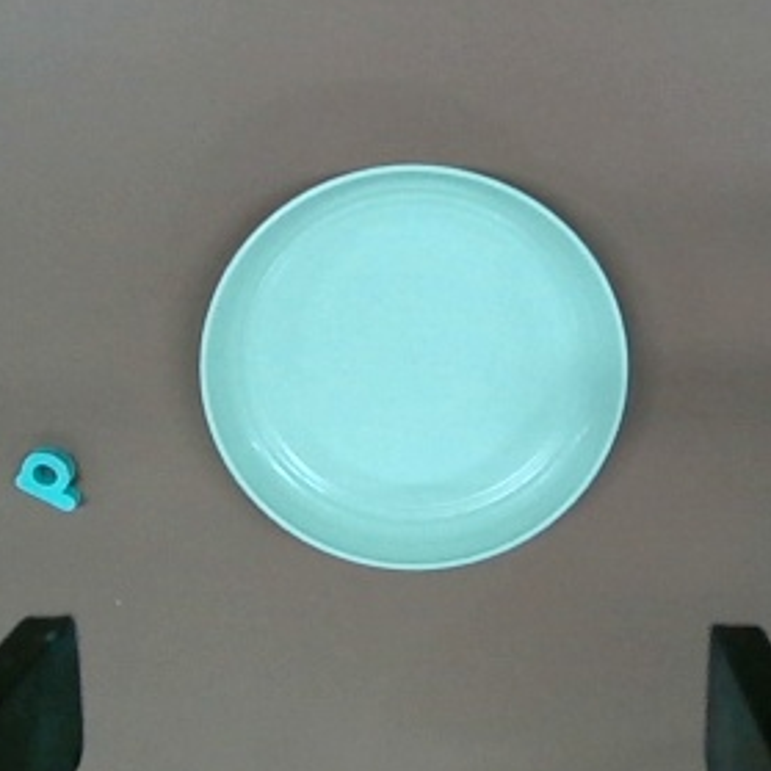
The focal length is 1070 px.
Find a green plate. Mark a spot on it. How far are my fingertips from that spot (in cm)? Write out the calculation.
Where the fingertips would meet: at (403, 647), depth ≈ 16.4 cm
Green plate: at (415, 366), depth ≈ 51.8 cm
Ahead = object depth - fingertip depth = 51.8 - 16.4 = 35.4 cm
Right of the fingertips ≈ -1.7 cm
Down from the fingertips ≈ -0.8 cm
Straight-line distance = sqrt(ahead^2 + right^2 + down^2) = sqrt(35.4^2 + (-1.7)^2 + (-0.8)^2) = 35.4 cm
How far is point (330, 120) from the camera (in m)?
0.49
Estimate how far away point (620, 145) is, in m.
0.50
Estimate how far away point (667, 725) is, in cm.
57.1
